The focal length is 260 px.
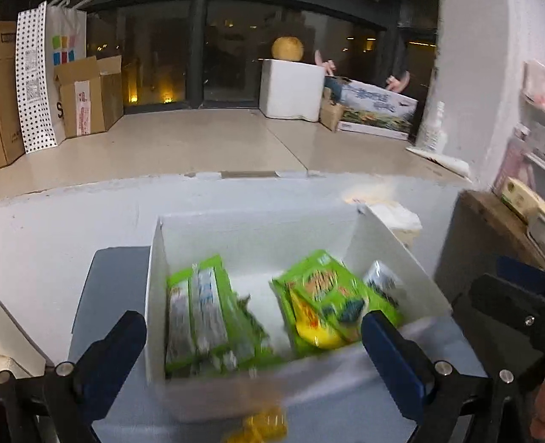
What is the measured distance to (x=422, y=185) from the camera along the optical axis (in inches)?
20.17

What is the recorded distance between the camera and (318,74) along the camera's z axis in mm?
665

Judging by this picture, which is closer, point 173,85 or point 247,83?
point 173,85

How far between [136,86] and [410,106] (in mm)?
912

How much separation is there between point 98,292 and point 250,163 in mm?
317

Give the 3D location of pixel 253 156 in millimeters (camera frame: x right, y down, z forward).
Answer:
(-32, -116, 454)

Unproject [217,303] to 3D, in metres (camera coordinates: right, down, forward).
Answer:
(-0.054, 0.082, 0.248)

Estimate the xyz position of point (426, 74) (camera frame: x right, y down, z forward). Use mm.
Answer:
(556, -531, 708)

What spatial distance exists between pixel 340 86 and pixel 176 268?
25.05 inches

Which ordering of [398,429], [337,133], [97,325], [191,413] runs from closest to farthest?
1. [191,413]
2. [398,429]
3. [97,325]
4. [337,133]

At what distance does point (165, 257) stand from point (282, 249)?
163 millimetres

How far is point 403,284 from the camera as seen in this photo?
288 mm

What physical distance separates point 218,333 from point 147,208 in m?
0.250

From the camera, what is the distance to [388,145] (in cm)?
68.5

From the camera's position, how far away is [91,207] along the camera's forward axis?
343mm

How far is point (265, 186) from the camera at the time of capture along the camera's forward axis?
0.415 metres

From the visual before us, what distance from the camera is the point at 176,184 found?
37.1cm

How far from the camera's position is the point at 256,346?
0.701 feet

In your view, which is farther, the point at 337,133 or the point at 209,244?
the point at 337,133

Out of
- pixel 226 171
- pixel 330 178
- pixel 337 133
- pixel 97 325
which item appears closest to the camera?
pixel 97 325

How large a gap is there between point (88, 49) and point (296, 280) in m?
0.948

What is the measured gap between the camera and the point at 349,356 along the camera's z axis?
175 mm

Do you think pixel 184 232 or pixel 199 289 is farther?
pixel 184 232
